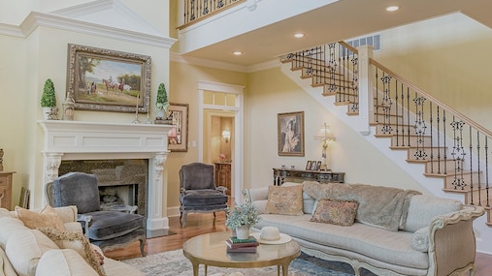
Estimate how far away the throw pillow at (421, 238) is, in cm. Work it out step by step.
Endpoints: (424, 227), (424, 252)
Actual span ≈ 23.0 cm
Span in pixels = 252 - 227 = 25 px
Focal length ≈ 380 px
Depth = focal length · actual span / span in pixels = 380 · 23.0 / 25 = 349.6 cm
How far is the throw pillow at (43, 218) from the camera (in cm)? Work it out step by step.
Endpoints: (16, 216), (62, 219)
Actual span ≈ 36.2 cm
Span in pixels = √((62 - 16)² + (219 - 216)²) = 46 px
Depth = focal length · actual span / span in pixels = 380 · 36.2 / 46 = 299.0 cm
